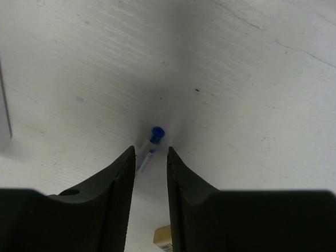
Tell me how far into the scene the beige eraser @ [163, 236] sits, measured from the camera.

roughly 7.7 in

